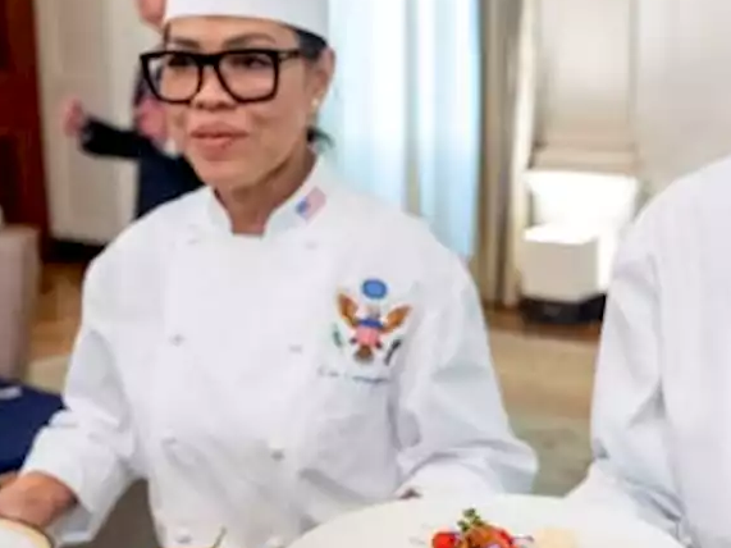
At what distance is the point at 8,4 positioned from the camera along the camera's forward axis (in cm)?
676

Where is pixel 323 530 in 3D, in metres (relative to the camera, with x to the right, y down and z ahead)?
(-0.03, 0.21, 1.07)

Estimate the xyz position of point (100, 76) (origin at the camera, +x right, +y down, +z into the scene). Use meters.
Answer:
(-1.30, -0.98, 6.66)

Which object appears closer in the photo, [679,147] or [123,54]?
[679,147]

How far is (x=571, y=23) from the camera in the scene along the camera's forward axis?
5.27 metres

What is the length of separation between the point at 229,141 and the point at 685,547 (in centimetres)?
62

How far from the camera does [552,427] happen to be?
4.10 m

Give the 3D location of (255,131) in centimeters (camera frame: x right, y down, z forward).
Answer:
(-11, -14, 132)

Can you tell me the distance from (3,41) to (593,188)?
3.24 metres

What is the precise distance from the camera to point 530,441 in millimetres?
3969

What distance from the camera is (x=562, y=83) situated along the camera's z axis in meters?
5.33

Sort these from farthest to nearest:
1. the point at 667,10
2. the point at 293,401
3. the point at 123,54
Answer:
1. the point at 123,54
2. the point at 667,10
3. the point at 293,401

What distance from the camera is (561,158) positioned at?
532cm

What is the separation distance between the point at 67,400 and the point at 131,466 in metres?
0.11

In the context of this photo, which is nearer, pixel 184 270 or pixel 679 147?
pixel 184 270

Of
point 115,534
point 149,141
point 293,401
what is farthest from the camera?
point 149,141

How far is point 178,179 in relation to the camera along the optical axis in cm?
329

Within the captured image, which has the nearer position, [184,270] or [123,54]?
[184,270]

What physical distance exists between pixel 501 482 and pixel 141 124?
7.38 feet

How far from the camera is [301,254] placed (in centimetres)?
139

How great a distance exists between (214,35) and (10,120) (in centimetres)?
576

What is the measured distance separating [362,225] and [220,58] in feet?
0.73

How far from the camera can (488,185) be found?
220 inches
